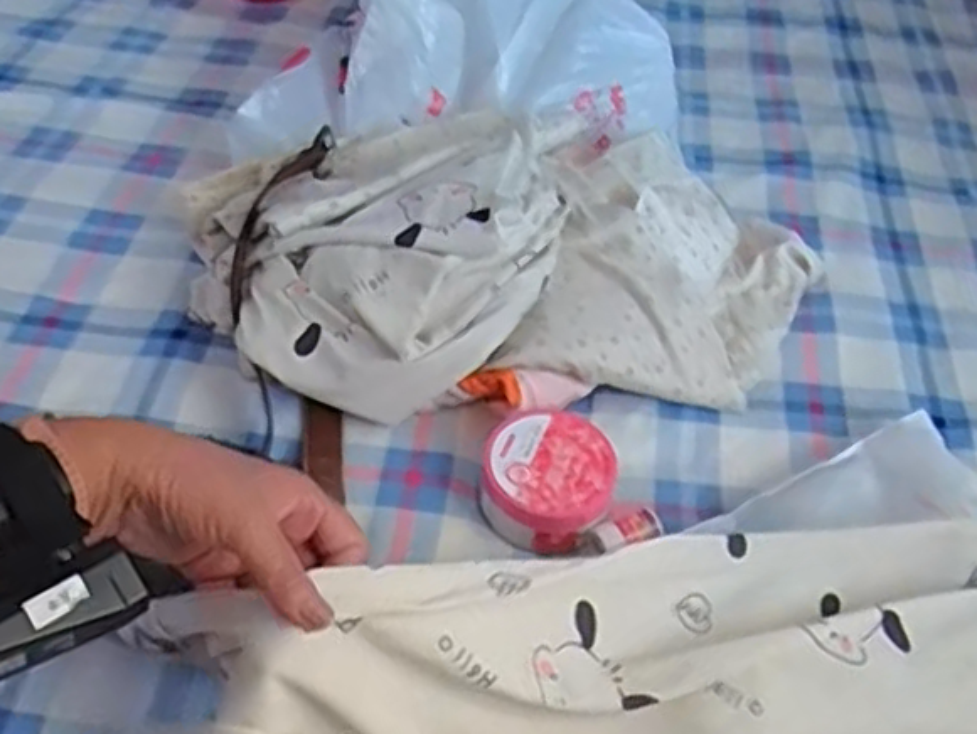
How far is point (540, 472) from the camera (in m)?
0.66
